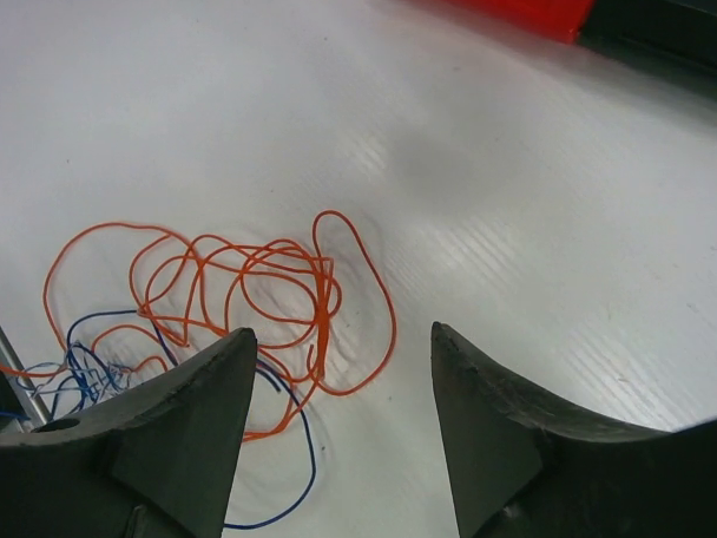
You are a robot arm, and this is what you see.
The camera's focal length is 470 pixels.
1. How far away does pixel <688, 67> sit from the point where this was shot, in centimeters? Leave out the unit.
18.5
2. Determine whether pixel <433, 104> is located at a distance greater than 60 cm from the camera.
no
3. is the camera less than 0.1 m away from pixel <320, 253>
no
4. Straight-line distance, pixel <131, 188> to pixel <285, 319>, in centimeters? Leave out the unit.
13.4
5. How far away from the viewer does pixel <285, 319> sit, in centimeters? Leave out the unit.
25.3
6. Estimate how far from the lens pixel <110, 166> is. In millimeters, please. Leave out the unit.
297
